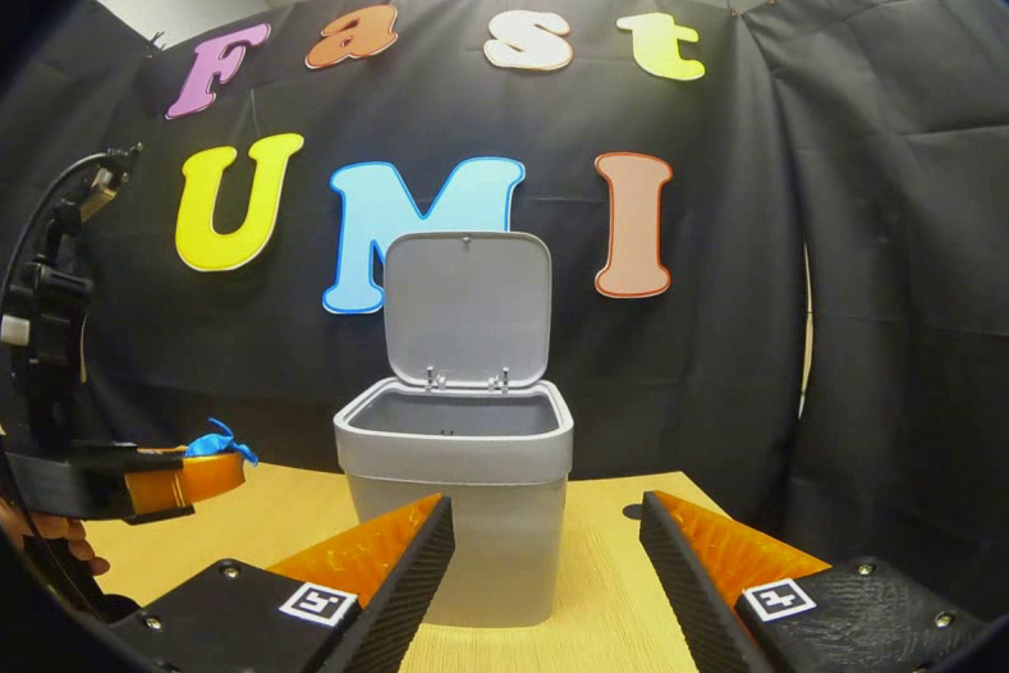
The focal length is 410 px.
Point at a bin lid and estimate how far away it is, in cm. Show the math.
Location: (464, 278)
Edge pixels: (384, 310), (549, 310)
Size in pixels = 549 - 384 = 165 px
True size ≈ 19.1 cm
Distance = focal length · true size / size in pixels = 410 · 19.1 / 165 = 47.5 cm
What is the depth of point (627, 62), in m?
0.68
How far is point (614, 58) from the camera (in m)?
0.68
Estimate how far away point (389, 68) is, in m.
0.61
